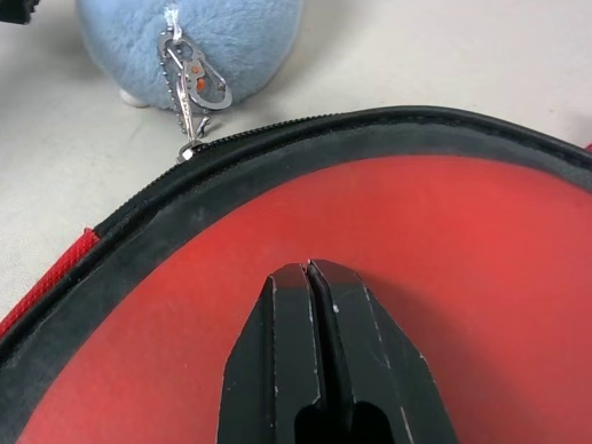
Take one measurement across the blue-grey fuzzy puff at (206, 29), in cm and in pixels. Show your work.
Physical size: about 7.3 cm
Endpoints: (85, 38), (298, 23)
Apparent size = sqrt((298 - 85)^2 + (38 - 23)^2) = 214 px
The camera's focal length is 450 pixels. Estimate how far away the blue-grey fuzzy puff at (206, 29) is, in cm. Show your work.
Distance = focal length * physical size / apparent size = 450 * 7.3 / 214 = 15.4 cm
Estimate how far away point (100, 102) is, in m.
0.180
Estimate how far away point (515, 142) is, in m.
0.128
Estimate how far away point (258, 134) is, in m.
0.126
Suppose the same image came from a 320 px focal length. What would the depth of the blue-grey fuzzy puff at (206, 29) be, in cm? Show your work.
Distance = focal length * physical size / apparent size = 320 * 7.3 / 214 = 10.9 cm
